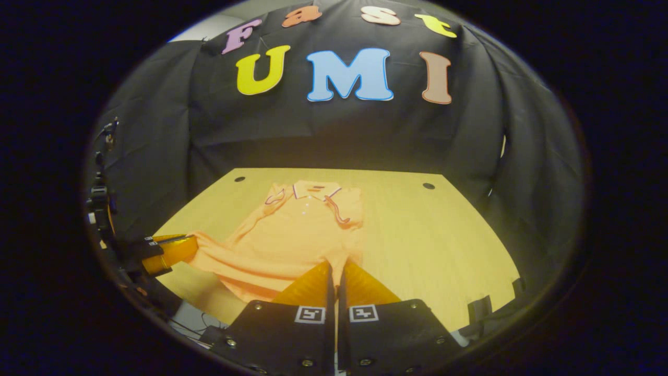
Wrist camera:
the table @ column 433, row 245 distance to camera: 12.8 inches
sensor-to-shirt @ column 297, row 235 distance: 14.5 inches
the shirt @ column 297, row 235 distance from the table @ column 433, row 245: 12.7 inches
